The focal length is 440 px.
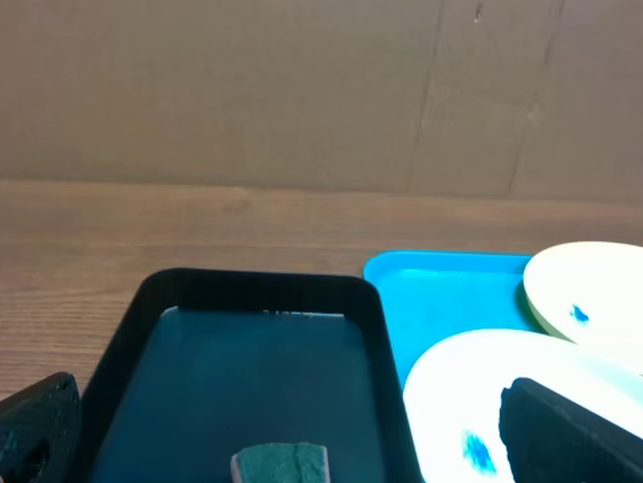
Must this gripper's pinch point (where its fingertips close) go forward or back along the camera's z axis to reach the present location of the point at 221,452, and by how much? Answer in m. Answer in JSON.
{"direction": "forward", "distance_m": 0.161}

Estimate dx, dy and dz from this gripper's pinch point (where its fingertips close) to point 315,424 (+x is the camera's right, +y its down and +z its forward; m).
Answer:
(0.003, 0.083, 0.184)

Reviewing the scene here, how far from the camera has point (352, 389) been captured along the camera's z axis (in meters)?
0.307

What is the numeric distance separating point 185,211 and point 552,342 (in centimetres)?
41.7

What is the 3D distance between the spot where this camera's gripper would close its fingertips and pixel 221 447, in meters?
0.194

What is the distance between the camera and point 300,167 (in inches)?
24.21

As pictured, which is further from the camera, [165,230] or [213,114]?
[213,114]

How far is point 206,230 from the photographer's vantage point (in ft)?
1.648

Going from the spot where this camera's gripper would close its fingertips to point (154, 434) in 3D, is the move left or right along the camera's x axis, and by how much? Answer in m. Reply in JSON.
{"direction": "left", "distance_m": 0.096}

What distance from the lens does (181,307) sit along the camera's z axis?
36.3 cm

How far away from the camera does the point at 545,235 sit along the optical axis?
1.785 ft

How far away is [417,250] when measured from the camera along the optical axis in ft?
1.620

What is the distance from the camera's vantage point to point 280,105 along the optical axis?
0.572m

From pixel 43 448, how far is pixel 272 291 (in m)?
0.282

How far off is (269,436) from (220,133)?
1.414 feet

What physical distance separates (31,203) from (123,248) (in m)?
0.187

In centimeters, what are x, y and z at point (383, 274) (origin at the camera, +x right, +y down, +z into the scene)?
(6.0, 3.2, 43.6)

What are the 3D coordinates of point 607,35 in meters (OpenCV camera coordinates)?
(0.345, -0.249, 0.547)

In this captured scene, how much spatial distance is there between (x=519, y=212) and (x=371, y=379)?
0.388 meters

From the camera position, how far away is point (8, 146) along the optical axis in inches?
23.09

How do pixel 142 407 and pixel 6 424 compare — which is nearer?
pixel 6 424

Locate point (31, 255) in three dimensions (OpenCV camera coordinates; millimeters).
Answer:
(-300, 15, 429)

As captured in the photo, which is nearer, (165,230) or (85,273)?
(85,273)

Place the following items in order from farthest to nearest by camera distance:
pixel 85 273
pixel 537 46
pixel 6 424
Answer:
pixel 537 46 → pixel 85 273 → pixel 6 424

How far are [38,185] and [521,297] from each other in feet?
2.028

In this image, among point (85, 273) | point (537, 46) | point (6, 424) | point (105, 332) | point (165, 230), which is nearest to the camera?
point (6, 424)

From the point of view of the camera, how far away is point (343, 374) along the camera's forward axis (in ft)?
1.041
